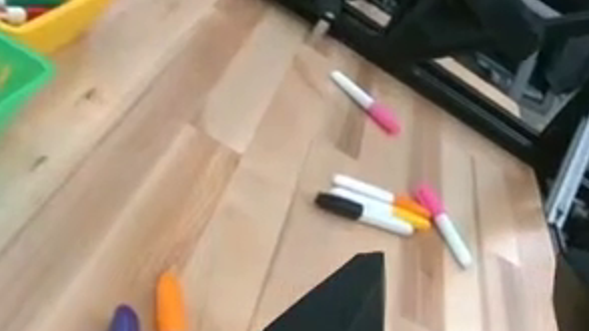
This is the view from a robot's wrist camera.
1. Looking at this photo, is the surface at <129, 185> or the surface at <349, 109> farther from where the picture was taken? Use a full sentence.
Of the surface at <129, 185> and the surface at <349, 109>, the camera is farther from the surface at <349, 109>.
2. Out of the surface at <55, 19> and the surface at <259, 41>, which is closer in? Use a full sentence.
From the camera's viewpoint, the closer of the surface at <55, 19> and the surface at <259, 41> is the surface at <55, 19>.
3. How far away from the viewer does the surface at <181, 225> sit? Use a full sentence.
From where the picture was taken, the surface at <181, 225> is about 396 mm away.
